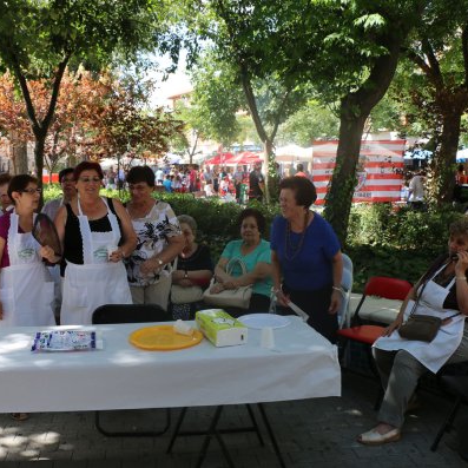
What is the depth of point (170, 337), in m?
2.896
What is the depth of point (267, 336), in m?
2.789
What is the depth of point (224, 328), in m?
2.821
